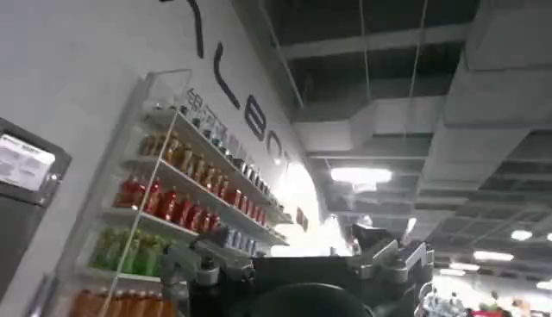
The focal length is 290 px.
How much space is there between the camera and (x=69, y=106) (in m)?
1.484

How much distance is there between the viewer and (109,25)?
1.695 meters

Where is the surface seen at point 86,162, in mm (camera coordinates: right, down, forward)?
(-1072, -10, 1574)

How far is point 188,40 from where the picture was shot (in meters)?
2.397

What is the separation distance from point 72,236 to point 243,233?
194.1cm

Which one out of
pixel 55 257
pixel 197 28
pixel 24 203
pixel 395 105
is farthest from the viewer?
pixel 395 105

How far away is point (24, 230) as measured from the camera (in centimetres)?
58.7

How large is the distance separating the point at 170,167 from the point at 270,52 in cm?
285.7

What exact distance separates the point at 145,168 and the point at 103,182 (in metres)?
0.234

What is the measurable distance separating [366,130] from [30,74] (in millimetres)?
4424

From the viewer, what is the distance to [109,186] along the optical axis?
64.46 inches

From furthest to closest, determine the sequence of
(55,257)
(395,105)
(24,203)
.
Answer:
1. (395,105)
2. (55,257)
3. (24,203)

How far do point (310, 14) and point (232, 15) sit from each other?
45.24 inches

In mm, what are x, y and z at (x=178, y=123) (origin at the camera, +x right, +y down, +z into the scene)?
(-632, -253, 1779)

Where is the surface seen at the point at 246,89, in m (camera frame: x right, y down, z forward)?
(-0.395, -0.893, 3.405)

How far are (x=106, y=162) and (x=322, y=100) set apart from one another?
3637 millimetres

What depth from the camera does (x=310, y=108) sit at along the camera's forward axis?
4751 millimetres

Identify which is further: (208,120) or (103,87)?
(208,120)

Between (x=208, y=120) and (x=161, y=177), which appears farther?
(x=208, y=120)

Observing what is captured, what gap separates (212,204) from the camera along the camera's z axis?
2.317m

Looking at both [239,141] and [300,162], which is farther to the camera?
[300,162]

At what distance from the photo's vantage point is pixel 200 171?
2.022 meters

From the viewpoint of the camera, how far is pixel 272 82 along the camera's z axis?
4142 millimetres
